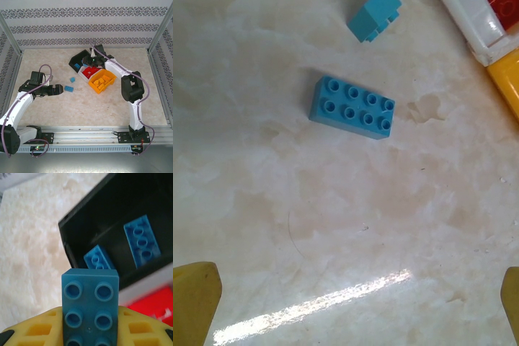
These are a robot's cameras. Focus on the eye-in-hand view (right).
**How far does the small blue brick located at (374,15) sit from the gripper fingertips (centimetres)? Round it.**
20 cm in a straight line.

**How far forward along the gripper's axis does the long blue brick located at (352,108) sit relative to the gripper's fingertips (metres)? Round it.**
Something like 0.15 m.

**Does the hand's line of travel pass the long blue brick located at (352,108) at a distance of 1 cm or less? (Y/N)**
N

